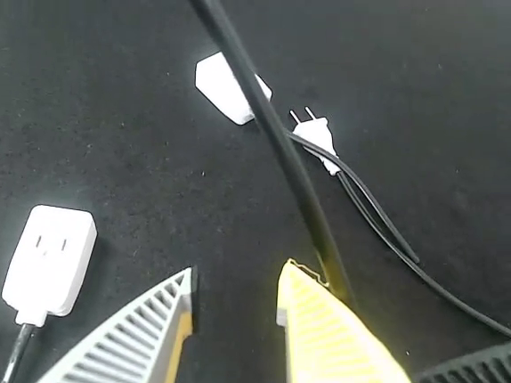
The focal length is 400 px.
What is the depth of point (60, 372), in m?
0.084
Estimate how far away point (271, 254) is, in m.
0.232
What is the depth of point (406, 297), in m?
0.232
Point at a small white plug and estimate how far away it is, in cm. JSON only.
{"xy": [51, 258], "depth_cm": 19.4}
